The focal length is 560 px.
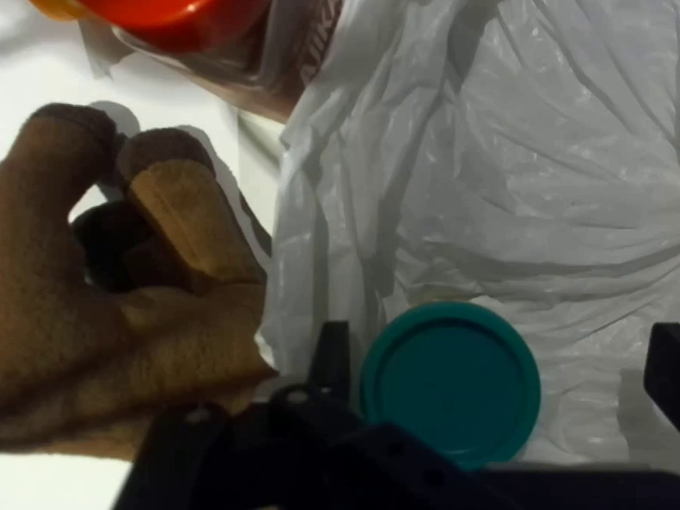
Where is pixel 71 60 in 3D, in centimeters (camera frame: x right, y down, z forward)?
(-10.5, -7.7, 23.3)

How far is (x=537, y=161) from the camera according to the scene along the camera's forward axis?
0.643 ft

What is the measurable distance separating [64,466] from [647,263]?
0.24 metres

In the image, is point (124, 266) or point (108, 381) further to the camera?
point (124, 266)

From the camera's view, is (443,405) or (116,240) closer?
(443,405)

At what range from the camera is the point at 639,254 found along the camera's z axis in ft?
0.61

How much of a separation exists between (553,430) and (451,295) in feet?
0.20

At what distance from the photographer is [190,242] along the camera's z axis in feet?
0.64

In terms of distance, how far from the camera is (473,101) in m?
0.20

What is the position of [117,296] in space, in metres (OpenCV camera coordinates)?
(-0.062, 0.012, 0.163)

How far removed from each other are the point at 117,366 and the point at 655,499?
0.12 m

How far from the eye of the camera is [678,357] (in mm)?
134

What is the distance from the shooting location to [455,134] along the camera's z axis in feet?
0.66

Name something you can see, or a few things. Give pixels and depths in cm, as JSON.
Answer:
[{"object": "teal-lidded tub", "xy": [451, 385], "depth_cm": 16.2}, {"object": "white plastic bag", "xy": [553, 179], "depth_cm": 19.4}, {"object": "brown plush animal", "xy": [53, 315], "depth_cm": 14.9}]

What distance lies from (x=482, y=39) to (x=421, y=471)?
0.16 metres

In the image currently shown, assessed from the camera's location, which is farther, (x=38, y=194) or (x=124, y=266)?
(x=124, y=266)

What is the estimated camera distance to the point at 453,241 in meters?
0.20

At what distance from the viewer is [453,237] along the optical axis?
0.663 ft
